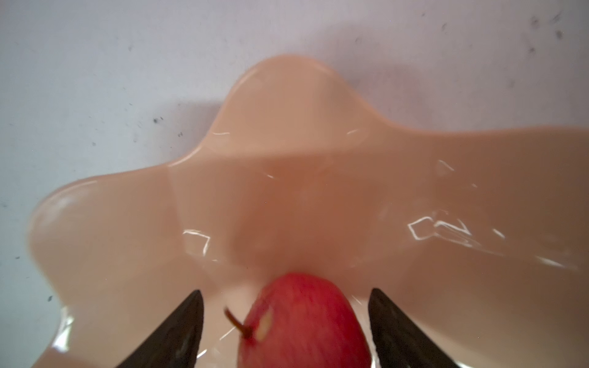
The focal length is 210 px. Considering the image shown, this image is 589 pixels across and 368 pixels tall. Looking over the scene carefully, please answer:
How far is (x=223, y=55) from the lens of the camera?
0.483 ft

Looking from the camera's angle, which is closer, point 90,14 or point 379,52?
point 379,52

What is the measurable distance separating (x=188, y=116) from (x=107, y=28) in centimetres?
9.8

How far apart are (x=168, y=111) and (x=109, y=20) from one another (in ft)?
0.290

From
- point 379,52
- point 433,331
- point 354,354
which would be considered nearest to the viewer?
point 354,354

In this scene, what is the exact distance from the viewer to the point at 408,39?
0.132m

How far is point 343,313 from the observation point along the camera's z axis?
0.291 ft

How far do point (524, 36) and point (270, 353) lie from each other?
21.3 centimetres

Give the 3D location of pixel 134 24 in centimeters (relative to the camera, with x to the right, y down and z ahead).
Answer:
(-11.5, -11.3, 15.8)

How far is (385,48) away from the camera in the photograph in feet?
0.437

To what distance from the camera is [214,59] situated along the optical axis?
0.148m

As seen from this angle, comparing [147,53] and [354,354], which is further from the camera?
[147,53]

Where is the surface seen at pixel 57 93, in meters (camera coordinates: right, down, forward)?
(-0.180, -0.066, 0.163)

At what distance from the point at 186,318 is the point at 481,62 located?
20.1 centimetres

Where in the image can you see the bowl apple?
(303, 318)

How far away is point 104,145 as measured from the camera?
0.155 meters

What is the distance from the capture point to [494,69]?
12.4 centimetres

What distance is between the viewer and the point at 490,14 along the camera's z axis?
12.7 centimetres
